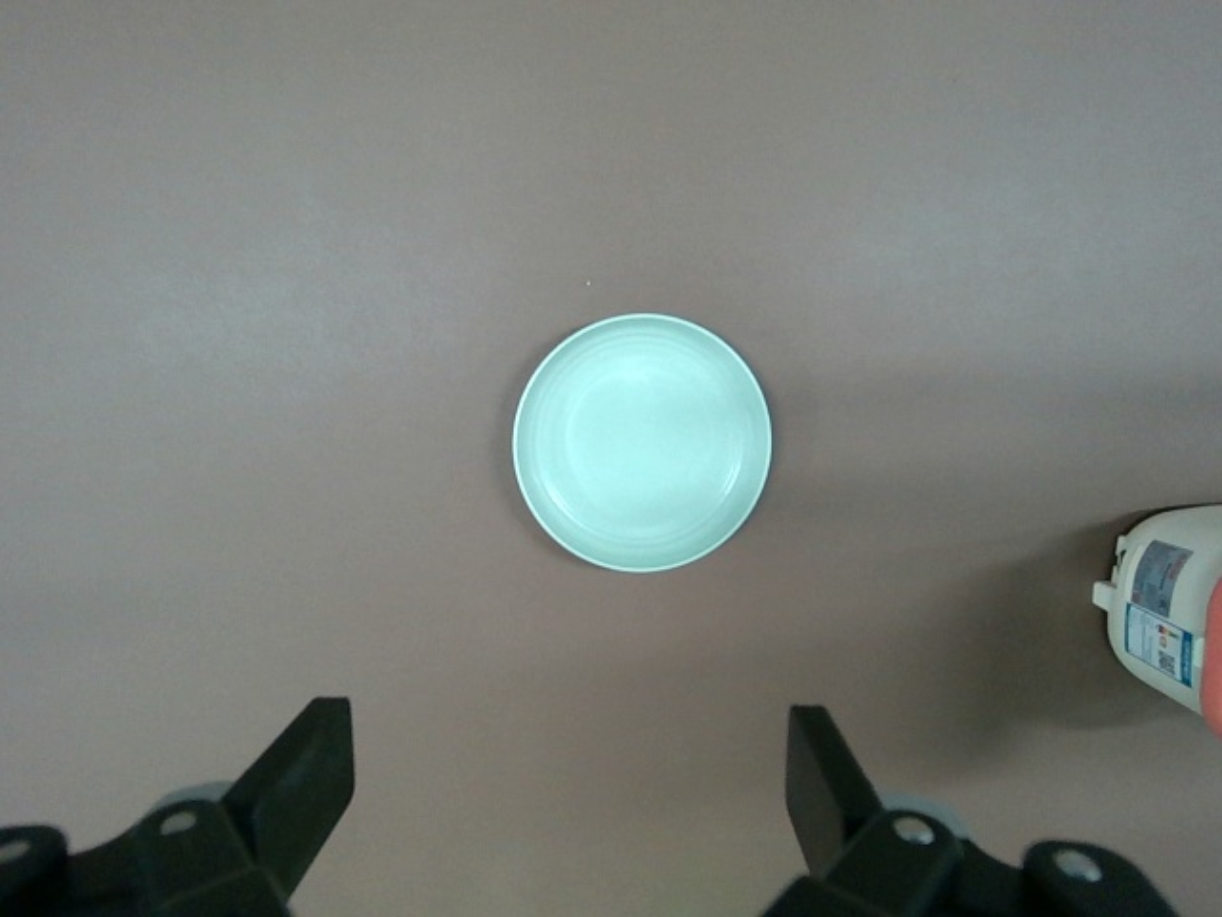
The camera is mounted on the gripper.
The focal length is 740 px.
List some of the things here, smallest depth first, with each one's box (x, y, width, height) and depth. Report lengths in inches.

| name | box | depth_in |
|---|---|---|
| white plastic bottle | [1094, 506, 128, 230] | 19.7 |
| mint green plate | [514, 313, 257, 260] | 21.6 |

